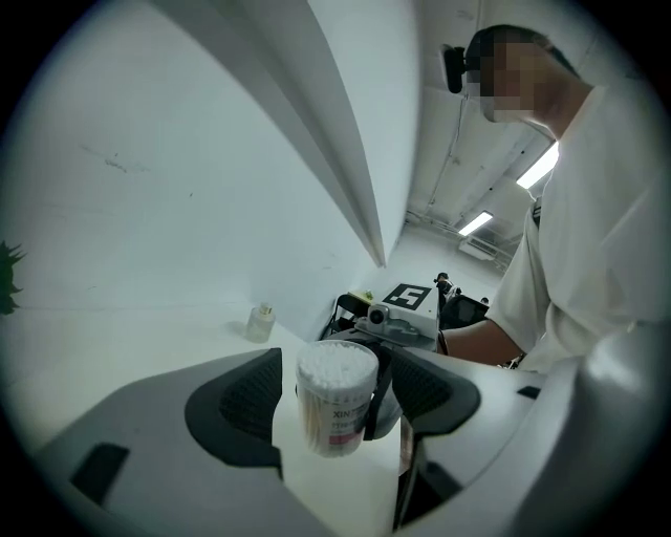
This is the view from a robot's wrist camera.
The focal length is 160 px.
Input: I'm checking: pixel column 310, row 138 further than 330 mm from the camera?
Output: yes
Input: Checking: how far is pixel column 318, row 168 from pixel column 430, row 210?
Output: 4011 mm
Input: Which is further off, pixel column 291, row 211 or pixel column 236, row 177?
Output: pixel column 291, row 211
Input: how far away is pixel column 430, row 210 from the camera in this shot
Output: 3596 mm
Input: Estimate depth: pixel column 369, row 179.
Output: 758 mm
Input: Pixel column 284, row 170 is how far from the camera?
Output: 471 mm
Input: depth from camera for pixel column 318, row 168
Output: 612 mm
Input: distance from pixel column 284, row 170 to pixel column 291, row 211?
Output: 161 mm
